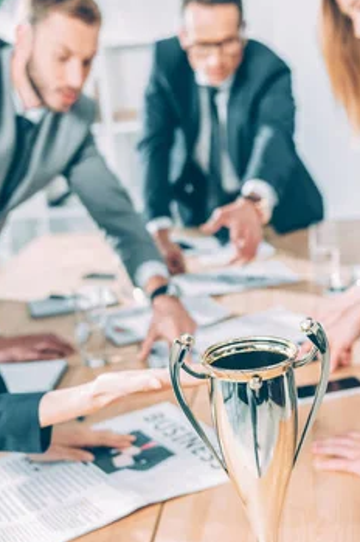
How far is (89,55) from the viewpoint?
7.05ft

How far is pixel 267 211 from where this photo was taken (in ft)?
8.29

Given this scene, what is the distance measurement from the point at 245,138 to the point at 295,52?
174cm

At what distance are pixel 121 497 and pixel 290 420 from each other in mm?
407

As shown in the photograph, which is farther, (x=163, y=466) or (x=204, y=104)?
(x=204, y=104)

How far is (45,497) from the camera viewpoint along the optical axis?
1.09 metres

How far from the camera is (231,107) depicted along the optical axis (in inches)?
118

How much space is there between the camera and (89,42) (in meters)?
2.14

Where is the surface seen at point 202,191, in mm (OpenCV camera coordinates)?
(87, -304, 3053)

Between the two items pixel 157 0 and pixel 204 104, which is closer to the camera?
pixel 204 104

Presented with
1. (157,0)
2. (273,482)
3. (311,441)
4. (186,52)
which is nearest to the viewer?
(273,482)

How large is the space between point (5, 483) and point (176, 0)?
3.74 metres

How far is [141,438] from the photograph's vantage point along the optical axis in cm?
123

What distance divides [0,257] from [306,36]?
7.36 ft

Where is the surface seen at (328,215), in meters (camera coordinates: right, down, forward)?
(0.87, -0.33, 4.64)

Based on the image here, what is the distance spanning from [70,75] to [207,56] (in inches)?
32.8

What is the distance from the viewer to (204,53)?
112 inches

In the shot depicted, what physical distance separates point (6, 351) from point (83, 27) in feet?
3.04

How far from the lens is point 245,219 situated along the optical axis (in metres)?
2.24

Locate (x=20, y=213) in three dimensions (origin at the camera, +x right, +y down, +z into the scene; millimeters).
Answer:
(-912, -329, 4613)

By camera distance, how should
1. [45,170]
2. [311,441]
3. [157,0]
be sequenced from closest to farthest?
[311,441], [45,170], [157,0]

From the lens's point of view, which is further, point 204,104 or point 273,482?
point 204,104

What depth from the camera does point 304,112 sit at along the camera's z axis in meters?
4.61
